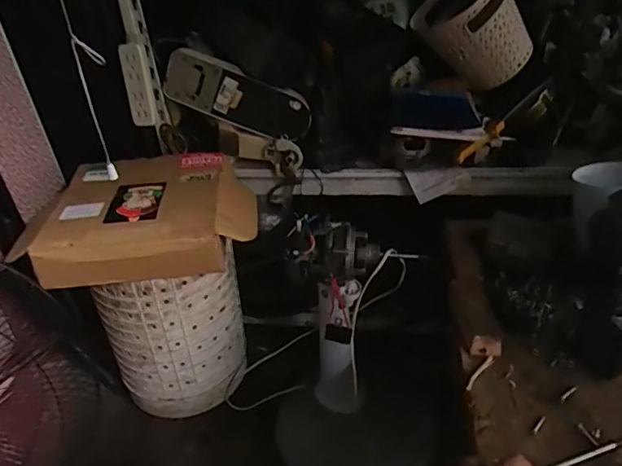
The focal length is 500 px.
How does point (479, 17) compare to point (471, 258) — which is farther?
point (471, 258)

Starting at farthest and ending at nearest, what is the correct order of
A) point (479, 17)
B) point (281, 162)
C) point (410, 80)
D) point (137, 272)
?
point (410, 80) > point (281, 162) > point (137, 272) > point (479, 17)

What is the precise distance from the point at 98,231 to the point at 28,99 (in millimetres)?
326

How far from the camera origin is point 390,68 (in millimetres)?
984

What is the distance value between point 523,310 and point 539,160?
39.8cm

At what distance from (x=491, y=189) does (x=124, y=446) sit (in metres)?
0.824

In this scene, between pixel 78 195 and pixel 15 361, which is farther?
pixel 15 361

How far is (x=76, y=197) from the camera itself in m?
0.804

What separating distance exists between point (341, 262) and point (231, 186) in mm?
253

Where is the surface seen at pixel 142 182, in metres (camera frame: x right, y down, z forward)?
(-0.282, -0.084, 0.845)

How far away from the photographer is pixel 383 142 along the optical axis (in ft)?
3.009

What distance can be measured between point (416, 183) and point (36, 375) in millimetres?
840

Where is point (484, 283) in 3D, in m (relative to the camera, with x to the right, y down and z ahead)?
(0.252, 0.074, 0.731)

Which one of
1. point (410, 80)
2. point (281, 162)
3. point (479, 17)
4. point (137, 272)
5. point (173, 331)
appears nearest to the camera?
point (479, 17)

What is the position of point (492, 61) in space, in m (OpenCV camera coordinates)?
(0.243, -0.230, 0.677)

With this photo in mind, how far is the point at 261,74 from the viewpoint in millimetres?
893

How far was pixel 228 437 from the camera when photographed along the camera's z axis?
0.975m

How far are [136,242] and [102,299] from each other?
0.167 m

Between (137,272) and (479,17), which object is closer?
(479,17)

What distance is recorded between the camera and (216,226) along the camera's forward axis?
0.737m

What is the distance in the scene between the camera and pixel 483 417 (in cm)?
57.4

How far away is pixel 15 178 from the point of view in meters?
0.877

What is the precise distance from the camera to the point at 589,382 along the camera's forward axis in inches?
23.70
